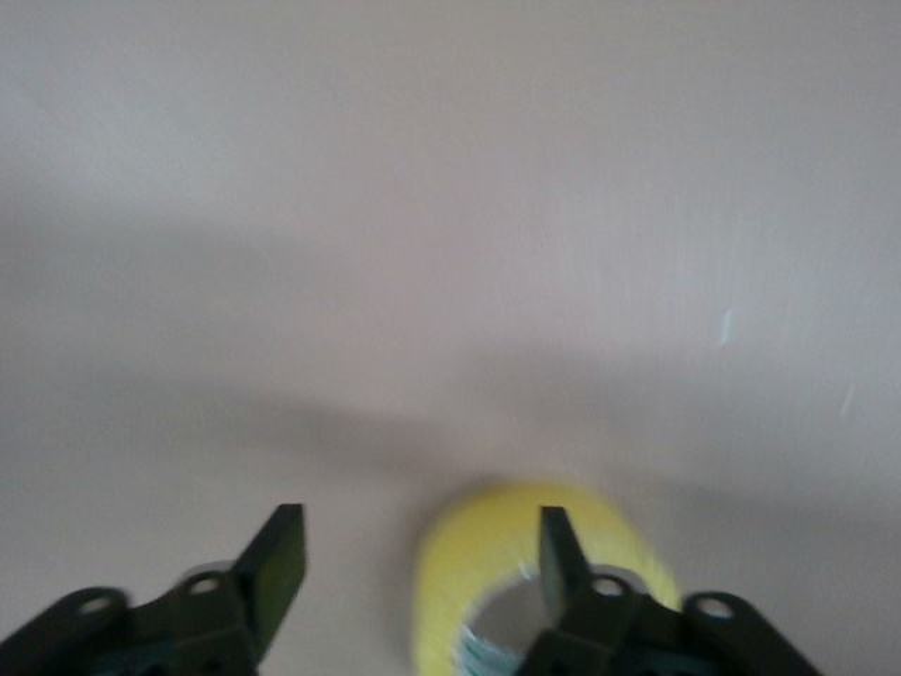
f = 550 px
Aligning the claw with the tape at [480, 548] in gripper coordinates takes 0.8 inches to the right and 1.1 inches down.
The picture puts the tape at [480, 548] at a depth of 8.8 inches.
